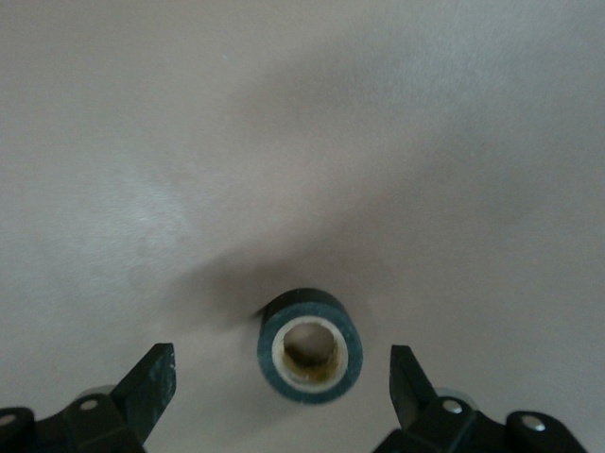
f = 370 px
Query: Check whether the distance from the camera to the tape roll at (311, 346) is below 50cm. True or false?
Result: True.
Query: Give the depth of the surface at (216, 320) relative to the camera.
Result: 18.8cm.
Query: Distance, the surface at (343, 232) to the tape roll at (311, 346)?
Result: 6.3cm.
Query: How far off is the surface at (374, 281) from whoever took this picture?
Result: 19.1cm.
Query: Give the depth of the surface at (179, 295) relative to the camera.
Result: 18.4cm.
Query: What's the camera's distance to the surface at (343, 232)?
Result: 18.4cm.
Query: Checking: how far is the surface at (94, 181) from my camera right now?
Result: 17.0cm.
